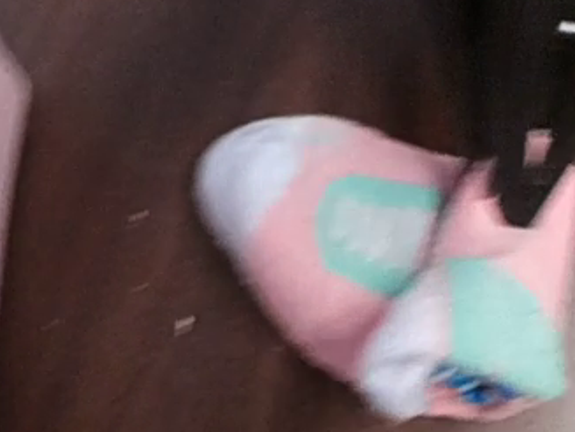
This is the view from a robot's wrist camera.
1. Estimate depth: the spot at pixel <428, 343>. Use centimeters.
Around 14.1 cm.
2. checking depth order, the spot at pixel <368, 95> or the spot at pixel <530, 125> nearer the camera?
The spot at pixel <530, 125>.
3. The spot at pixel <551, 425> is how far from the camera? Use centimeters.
Around 17.7 cm.
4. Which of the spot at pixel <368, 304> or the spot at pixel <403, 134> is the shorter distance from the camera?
The spot at pixel <368, 304>.
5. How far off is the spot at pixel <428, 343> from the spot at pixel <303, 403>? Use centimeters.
Around 6.8 cm.
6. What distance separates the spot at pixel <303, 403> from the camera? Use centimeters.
Around 19.3 cm.
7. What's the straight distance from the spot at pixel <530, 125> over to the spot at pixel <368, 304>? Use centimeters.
Around 7.3 cm.
